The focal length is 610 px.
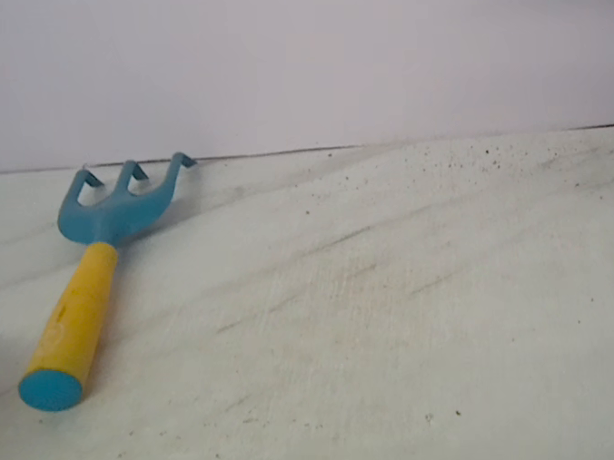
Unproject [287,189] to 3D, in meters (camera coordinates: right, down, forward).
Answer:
(-0.008, -0.028, 0.458)

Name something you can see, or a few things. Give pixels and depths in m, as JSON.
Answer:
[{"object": "yellow handle", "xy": [89, 288], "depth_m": 0.370}]

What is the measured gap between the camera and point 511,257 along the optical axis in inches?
13.55

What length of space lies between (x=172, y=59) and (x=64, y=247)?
0.14 m

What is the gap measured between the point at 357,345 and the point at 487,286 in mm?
78

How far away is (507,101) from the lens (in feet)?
1.46

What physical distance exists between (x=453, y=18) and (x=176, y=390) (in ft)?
0.93

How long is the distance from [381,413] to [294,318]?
8.2 centimetres

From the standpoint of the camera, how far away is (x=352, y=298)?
0.35 m

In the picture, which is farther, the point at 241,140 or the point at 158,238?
the point at 241,140

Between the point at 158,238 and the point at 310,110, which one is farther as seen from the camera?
the point at 310,110

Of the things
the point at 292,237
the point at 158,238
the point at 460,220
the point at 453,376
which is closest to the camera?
the point at 453,376

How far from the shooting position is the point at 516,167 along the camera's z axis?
42.1cm

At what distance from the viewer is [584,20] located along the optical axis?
40.2 centimetres

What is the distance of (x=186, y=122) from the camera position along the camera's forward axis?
1.643 feet

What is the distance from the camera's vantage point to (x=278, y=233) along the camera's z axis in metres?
0.41

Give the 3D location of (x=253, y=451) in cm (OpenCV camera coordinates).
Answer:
(-1.9, 9.0, 28.5)

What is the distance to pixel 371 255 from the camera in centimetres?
37.6
